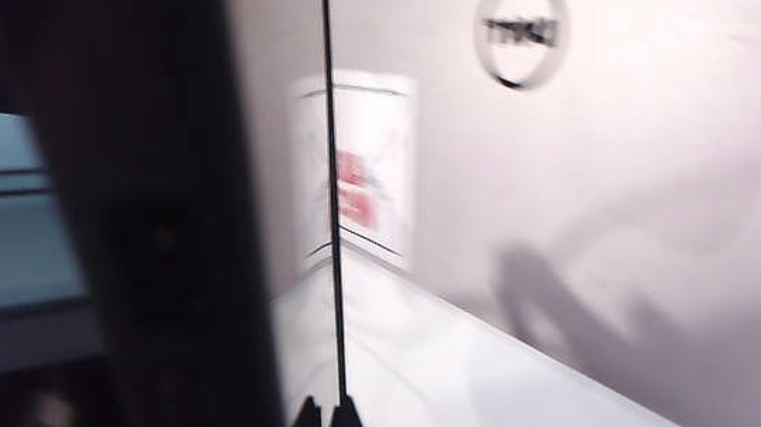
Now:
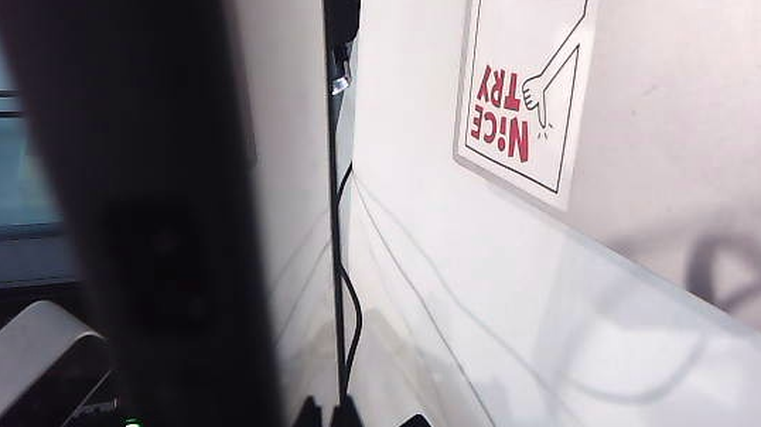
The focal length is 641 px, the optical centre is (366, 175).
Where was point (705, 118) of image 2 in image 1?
[487, 192]
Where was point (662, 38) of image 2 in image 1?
[455, 132]
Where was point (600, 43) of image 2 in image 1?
[415, 134]
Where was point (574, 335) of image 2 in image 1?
[426, 376]
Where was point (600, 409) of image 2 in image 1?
out of view
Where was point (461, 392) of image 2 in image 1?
out of view
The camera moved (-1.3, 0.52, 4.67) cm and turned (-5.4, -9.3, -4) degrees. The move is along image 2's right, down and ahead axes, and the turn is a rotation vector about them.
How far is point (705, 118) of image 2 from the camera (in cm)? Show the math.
In image 1: (487, 192)
Lens distortion: small
Corrected for the turn = (487, 192) rotated by (5.4, 9.3, 4) degrees = (600, 143)
Shift in x = 600 - 705 = -105 px
Pixels from centre = 600 - 366 = 234 px
Depth = (focal length * move right - pixels from centre * move ahead) / shift = (641 * (-1.3) - 234 * 4.67) / (-105) = (-833.3 - 1092.78) / (-105) = -1926.08 / (-105) = 18.3 cm
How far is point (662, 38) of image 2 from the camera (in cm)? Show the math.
In image 1: (455, 132)
Lens distortion: small
Corrected for the turn = (455, 132) rotated by (5.4, 9.3, 4) degrees = (571, 78)
Shift in x = 571 - 662 = -91 px
Pixels from centre = 571 - 366 = 205 px
Depth = (focal length * move right - pixels from centre * move ahead) / shift = (641 * (-1.3) - 205 * 4.67) / (-91) = (-833.3 - 957.35) / (-91) = -1790.65 / (-91) = 19.7 cm
